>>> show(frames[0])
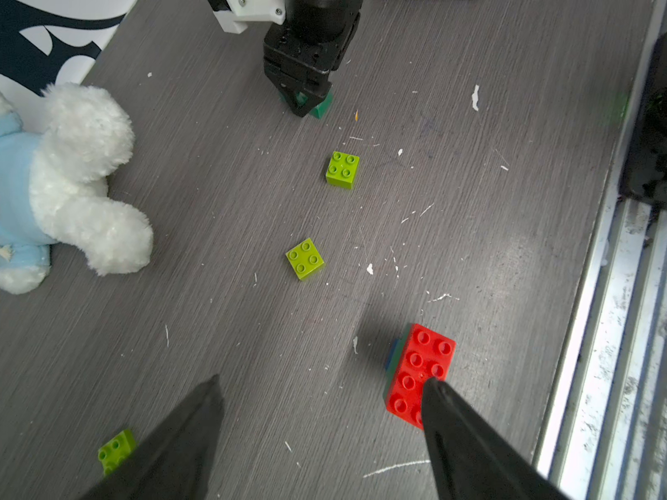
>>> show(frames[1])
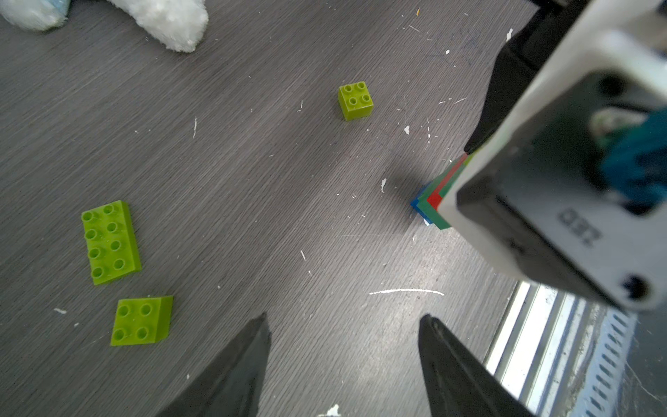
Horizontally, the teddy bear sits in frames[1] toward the left.
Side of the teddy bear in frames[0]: left.
